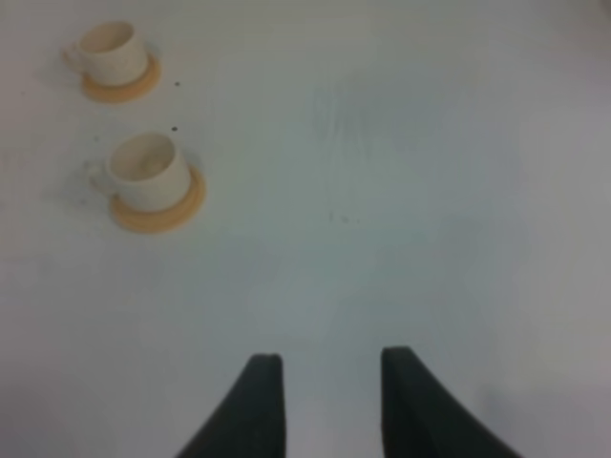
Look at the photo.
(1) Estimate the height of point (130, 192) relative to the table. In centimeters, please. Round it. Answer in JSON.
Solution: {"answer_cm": 4}
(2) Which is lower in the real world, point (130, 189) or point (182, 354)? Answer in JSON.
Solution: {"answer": "point (182, 354)"}
